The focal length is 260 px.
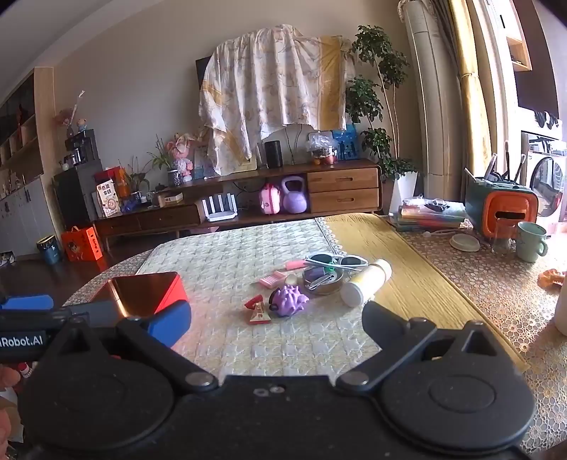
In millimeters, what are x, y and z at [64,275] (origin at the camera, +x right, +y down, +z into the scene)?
(-1974, 311, 1835)

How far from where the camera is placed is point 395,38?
4.540 feet

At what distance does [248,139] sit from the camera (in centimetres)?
186.9

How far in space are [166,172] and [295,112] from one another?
120.7 centimetres

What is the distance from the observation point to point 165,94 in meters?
1.85

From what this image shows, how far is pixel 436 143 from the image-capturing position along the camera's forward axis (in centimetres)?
151.0

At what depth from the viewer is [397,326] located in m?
0.09

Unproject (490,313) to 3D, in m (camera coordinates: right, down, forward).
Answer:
(0.346, 0.118, 0.317)

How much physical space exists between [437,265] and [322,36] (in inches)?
75.68

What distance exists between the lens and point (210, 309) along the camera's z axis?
1.502ft

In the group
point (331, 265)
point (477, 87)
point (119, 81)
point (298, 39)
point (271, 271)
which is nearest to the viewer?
point (331, 265)

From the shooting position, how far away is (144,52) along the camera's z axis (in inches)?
66.71

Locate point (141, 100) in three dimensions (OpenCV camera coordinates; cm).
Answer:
(-121.8, -126.2, 188.4)

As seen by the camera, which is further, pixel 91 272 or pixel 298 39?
pixel 91 272

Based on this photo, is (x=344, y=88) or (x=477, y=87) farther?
(x=344, y=88)

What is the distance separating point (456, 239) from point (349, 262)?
309 millimetres

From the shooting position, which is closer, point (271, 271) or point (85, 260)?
point (271, 271)

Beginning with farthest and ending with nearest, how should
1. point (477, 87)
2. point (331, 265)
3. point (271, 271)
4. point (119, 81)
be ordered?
point (119, 81)
point (477, 87)
point (271, 271)
point (331, 265)

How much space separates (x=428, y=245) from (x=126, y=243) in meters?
2.48

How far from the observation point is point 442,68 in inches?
48.43

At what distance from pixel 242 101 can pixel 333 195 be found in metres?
0.99

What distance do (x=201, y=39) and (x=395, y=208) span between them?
2070 millimetres

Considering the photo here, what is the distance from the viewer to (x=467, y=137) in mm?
1252
